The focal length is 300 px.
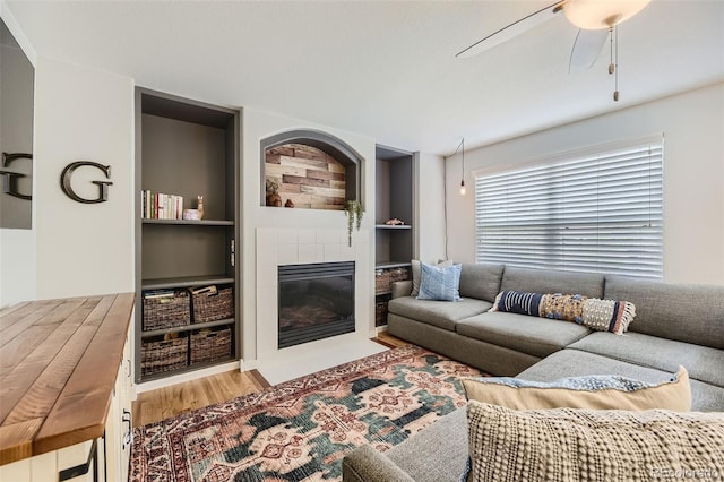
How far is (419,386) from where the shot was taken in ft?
8.38

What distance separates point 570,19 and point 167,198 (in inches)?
121

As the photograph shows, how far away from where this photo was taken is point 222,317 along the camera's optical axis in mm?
2898

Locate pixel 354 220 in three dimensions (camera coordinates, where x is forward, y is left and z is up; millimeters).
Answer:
(3680, 89, 253)

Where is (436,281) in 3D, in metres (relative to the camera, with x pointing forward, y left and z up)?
(3.73, -0.91, -0.49)

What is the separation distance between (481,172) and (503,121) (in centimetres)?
98

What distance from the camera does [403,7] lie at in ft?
5.29

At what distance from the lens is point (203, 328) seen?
2.88m

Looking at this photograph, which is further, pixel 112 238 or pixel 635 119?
pixel 635 119

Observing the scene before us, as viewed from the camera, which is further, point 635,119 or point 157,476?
point 635,119

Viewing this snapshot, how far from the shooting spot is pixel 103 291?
2236 millimetres

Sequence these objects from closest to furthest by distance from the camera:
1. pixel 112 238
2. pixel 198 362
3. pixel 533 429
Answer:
pixel 533 429
pixel 112 238
pixel 198 362

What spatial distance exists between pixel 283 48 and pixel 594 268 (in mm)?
3518

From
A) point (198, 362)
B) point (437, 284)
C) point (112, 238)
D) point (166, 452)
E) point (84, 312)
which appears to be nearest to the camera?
point (84, 312)

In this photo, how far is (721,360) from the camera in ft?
6.30

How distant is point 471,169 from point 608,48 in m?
2.34

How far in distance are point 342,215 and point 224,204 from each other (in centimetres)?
129

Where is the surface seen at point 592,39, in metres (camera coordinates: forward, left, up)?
(1.55, -1.17, 1.03)

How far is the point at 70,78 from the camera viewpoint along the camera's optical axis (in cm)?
214

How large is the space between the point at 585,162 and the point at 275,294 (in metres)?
3.50

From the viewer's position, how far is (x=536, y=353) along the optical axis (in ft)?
8.00

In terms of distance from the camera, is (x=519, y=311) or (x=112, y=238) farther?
(x=519, y=311)

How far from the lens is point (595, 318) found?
259 centimetres
